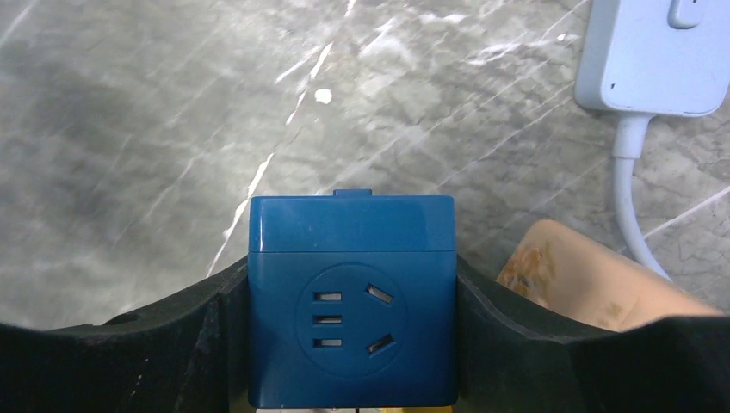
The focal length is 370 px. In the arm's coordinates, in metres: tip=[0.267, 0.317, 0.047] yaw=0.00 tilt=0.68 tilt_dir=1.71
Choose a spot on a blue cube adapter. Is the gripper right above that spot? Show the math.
Blue cube adapter: pixel (353, 249)
Going straight down, the gripper lands at: (357, 251)
Error right in the image ~ 0.006 m
Error up in the image ~ 0.015 m
Image right, in the arm's axes = (cos(yaw), sin(yaw)) = (cos(0.00), sin(0.00)) = (1.000, 0.000)
Image up, in the arm's axes = (-sin(yaw), cos(yaw)) = (0.000, 1.000)
Move = error right * image right + error up * image up = 0.006 * (1.000, 0.000) + 0.015 * (0.000, 1.000) = (0.006, 0.015) m
Target = tip + move = (0.267, 0.317) + (0.006, 0.015) = (0.273, 0.332) m
Length of the move = sqrt(0.006**2 + 0.015**2) = 0.016 m
Lined up (within 0.02 m)? 0.016 < 0.02, so yes
